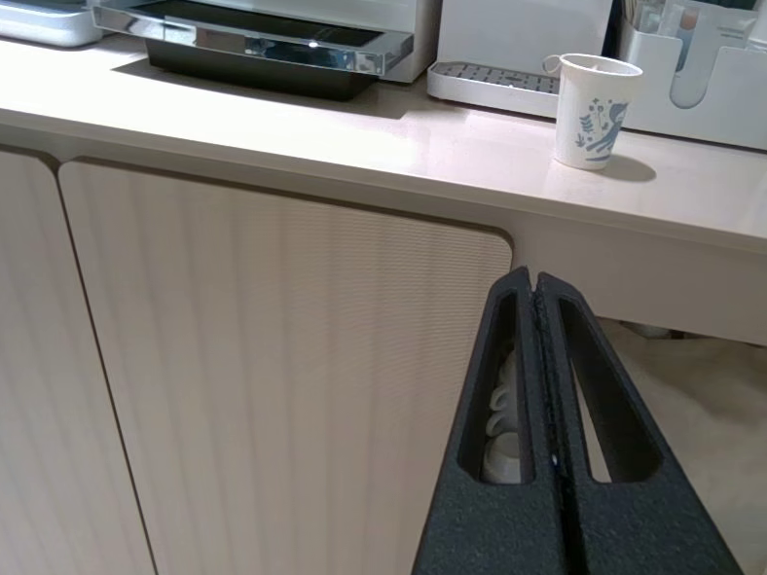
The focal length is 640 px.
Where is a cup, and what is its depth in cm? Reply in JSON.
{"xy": [601, 81], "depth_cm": 54.2}
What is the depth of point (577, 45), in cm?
74.4
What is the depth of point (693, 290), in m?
0.56
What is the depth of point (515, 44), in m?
0.75
